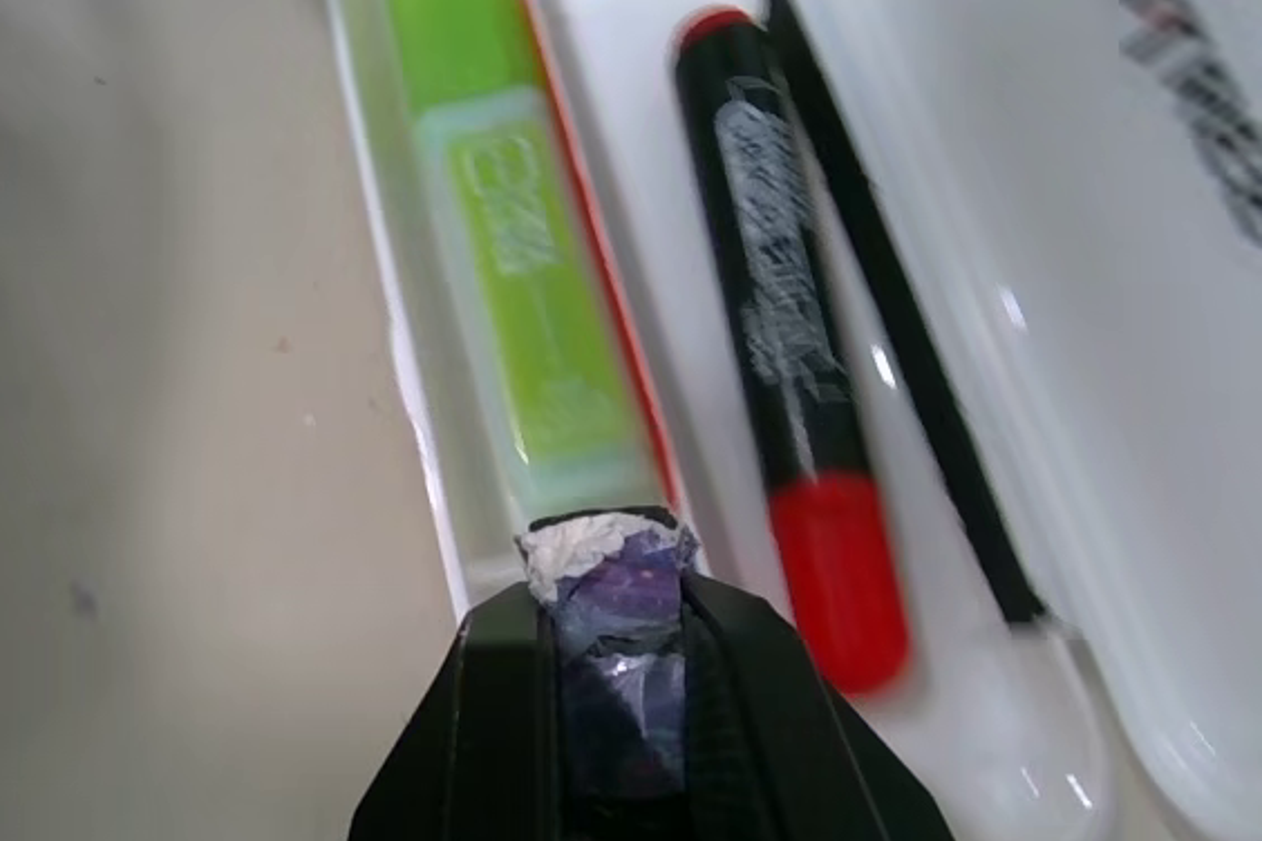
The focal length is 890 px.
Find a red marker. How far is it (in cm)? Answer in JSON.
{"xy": [826, 511], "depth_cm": 14.6}
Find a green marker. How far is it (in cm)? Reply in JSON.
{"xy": [529, 298], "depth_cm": 15.9}
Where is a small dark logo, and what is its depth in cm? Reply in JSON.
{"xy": [1169, 41], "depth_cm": 10.9}
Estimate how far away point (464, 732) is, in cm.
7.1
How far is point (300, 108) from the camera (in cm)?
19.9
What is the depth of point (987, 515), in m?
0.152
